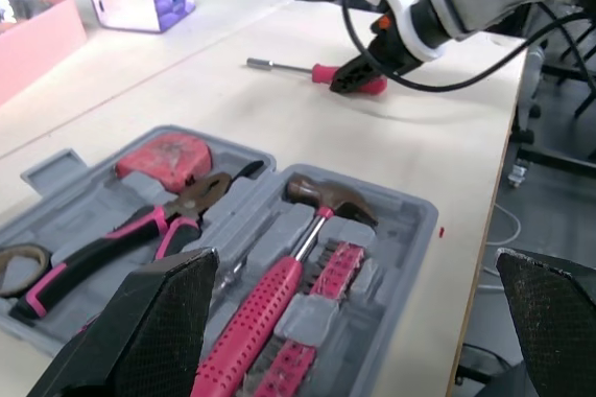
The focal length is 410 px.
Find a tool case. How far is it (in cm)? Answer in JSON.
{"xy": [254, 227], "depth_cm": 27.6}
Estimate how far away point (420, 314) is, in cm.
24.9
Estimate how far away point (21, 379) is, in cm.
20.2
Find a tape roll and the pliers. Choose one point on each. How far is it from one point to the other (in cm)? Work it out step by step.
Tape roll: at (3, 253), depth: about 25.3 cm
Pliers: at (172, 222), depth: about 28.0 cm
Offset in the image plane: about 9.8 cm
Depth offset = 28.0 - 25.3 = 2.7 cm
Distance = sqrt(offset in the image plane^2 + depth offset^2) = sqrt(9.8^2 + 2.7^2) = 10.2 cm
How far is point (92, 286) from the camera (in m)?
0.241
